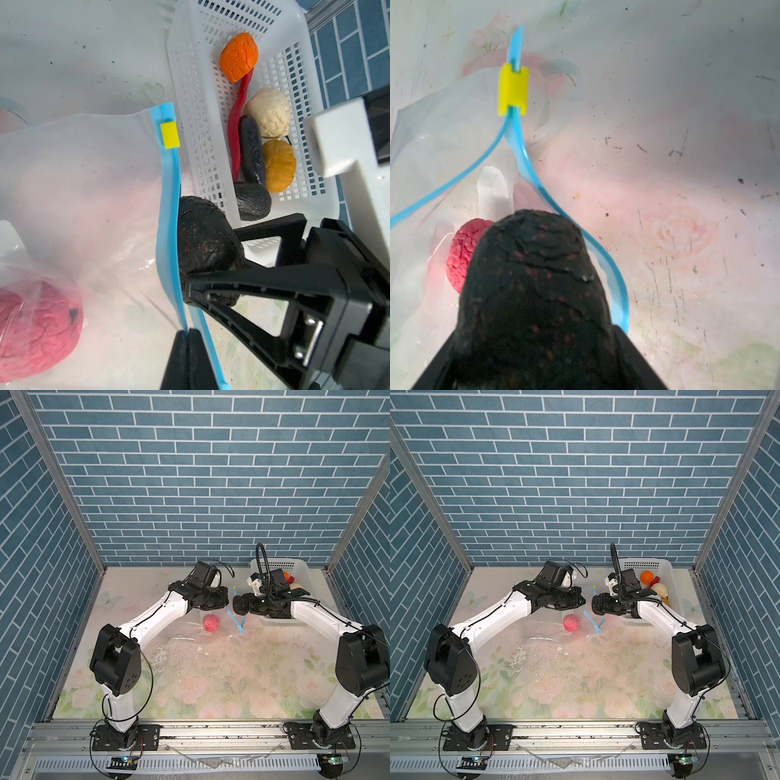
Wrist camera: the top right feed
Question: Tell me the depth offset from pixel (612,360) to pixel (393,24). Measure in cm. Leave out the unit.
Answer: 32.6

Question: Does pixel (554,14) lie farther from the camera than pixel (524,260)? True or false?
Answer: True.

Question: Which of pixel (438,25) and pixel (502,268) is at the greater distance from the camera?
Answer: pixel (438,25)

Question: How far is pixel (677,27) from me, looking through this camera? Measure in cm. Leave out the unit.
Answer: 21.7

Question: how far pixel (524,260) from pixel (502,268)
Measure in cm. Leave out the unit.
Answer: 0.7

Question: Estimate the true distance between pixel (438,25) and pixel (612,360). Measure in cm. Leave out the unit.
Answer: 45.9

